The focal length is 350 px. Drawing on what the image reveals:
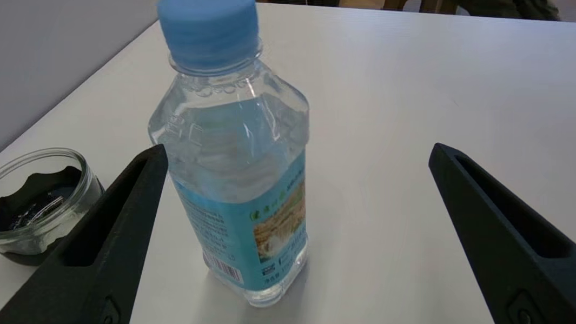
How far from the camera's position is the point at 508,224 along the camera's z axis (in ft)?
0.276

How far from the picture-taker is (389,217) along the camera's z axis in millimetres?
257

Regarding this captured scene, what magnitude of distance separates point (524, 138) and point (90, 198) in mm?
352

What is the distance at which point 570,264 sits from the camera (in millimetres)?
74

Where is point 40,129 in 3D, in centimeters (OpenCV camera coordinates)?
(-25.9, -3.5, 35.4)

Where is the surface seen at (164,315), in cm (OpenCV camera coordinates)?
(-7.8, 9.6, 21.3)

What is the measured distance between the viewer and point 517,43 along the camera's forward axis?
42.7cm

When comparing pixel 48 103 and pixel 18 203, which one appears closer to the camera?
pixel 18 203

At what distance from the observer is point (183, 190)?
0.470 feet

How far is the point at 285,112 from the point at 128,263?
7.9 centimetres

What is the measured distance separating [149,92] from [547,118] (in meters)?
0.405

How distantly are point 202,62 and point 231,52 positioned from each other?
10mm

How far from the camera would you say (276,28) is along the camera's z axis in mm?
489

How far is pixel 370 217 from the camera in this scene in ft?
0.846

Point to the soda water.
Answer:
[233,177]

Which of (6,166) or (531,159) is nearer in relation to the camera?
(6,166)

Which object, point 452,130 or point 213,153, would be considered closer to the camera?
point 213,153

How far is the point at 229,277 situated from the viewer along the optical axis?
0.639 ft
